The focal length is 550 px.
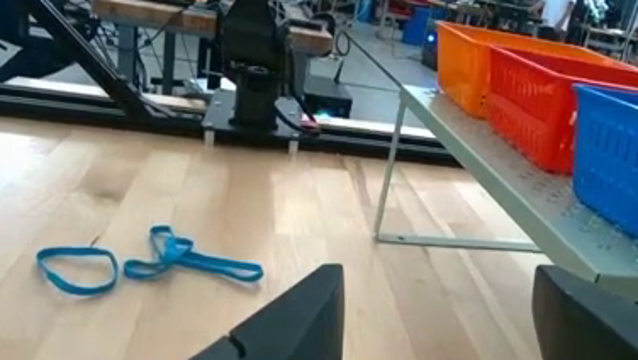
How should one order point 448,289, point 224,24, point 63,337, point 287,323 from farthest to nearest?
point 224,24 > point 448,289 > point 63,337 > point 287,323

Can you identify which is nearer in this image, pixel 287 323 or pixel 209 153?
pixel 287 323

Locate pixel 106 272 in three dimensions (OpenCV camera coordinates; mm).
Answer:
(-159, 71, 440)

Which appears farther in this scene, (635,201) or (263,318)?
(635,201)

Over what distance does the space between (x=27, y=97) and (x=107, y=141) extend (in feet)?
0.424

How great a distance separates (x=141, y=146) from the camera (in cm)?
68.8

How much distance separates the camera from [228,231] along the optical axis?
20.62 inches

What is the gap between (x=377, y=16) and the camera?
4166 mm

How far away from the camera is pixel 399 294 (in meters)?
0.457

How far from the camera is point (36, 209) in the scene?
0.517 metres

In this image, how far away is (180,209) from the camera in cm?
55.1

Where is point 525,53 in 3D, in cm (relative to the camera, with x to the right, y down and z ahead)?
(16.3, -10.0, 41.9)

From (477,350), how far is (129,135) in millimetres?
507

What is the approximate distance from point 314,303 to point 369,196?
56.0 centimetres

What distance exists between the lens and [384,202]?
0.556 m

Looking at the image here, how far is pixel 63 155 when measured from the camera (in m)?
0.635

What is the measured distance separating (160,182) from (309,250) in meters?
0.193

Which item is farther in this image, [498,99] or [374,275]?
[374,275]

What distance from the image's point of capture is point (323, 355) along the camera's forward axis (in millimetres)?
86

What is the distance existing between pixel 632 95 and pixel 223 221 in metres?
0.379

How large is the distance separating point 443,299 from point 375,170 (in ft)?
0.964

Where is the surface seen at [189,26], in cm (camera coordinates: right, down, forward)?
(-41.5, -50.2, 189.4)

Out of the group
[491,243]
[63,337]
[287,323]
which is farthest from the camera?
[491,243]
